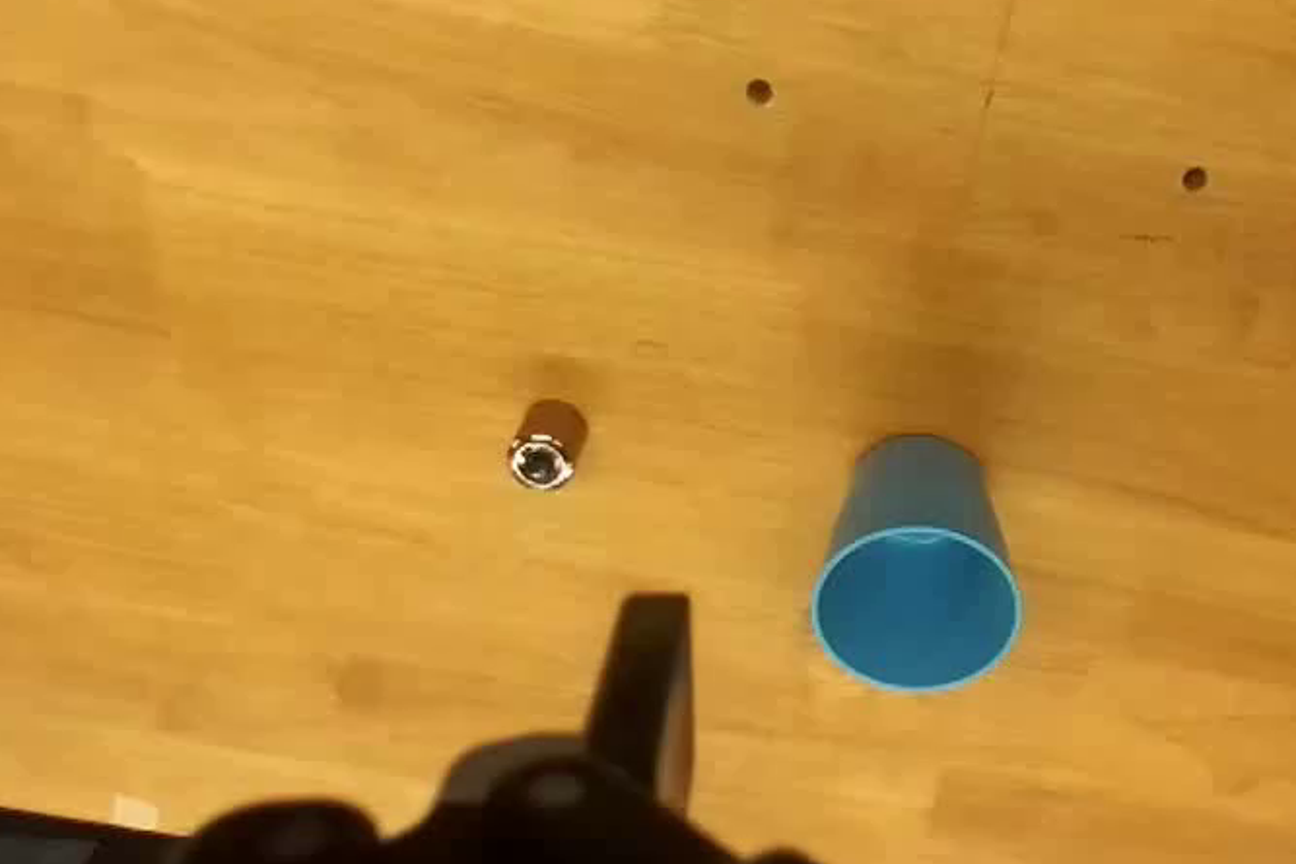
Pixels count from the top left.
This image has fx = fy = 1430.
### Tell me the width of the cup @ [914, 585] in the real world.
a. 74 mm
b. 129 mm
a

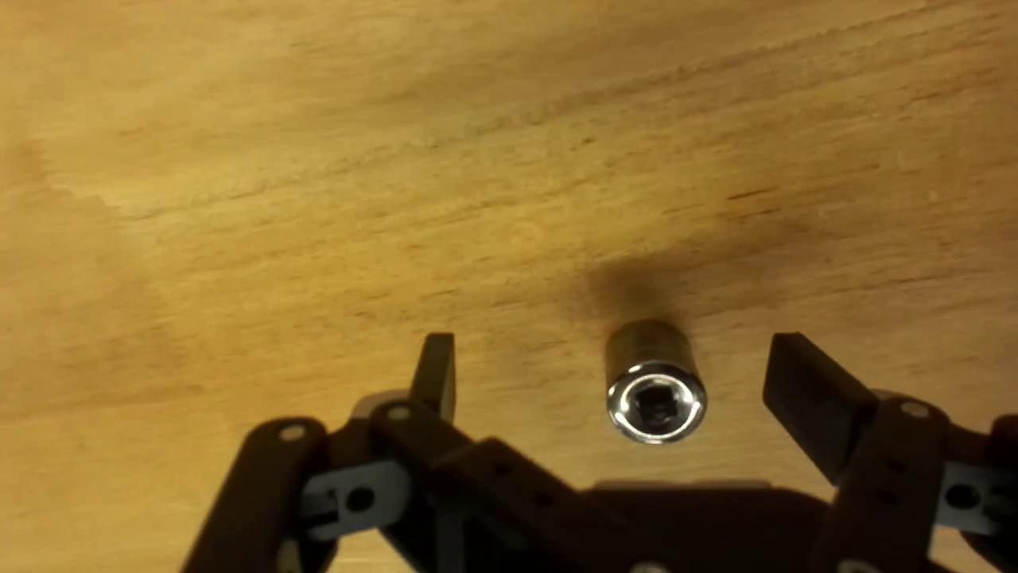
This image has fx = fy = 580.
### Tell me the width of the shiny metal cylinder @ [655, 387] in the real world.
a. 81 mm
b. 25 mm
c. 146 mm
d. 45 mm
b

